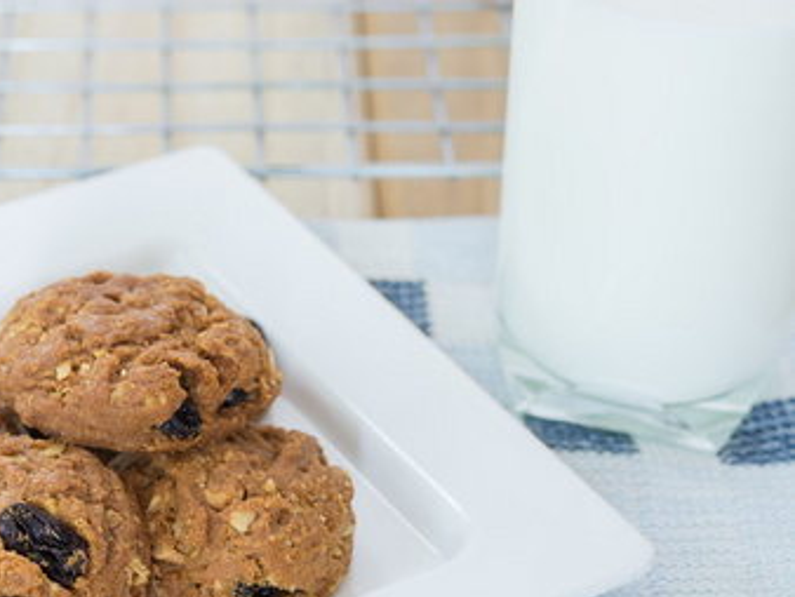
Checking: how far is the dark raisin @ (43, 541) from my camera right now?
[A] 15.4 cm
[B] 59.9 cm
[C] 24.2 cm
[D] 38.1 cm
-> D
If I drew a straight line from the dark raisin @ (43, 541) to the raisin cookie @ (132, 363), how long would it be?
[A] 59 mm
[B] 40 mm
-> B
